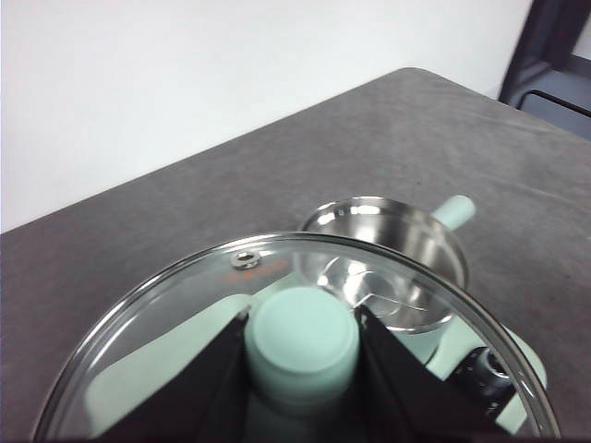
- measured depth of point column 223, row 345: 9.8 centimeters.
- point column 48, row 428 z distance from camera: 13.1 centimeters.
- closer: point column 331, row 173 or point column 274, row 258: Point column 274, row 258.
